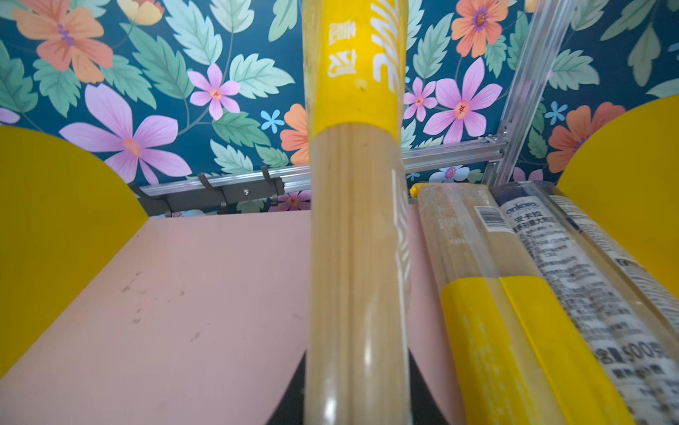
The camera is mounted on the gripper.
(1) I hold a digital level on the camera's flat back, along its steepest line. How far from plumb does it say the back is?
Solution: Roughly 39 degrees
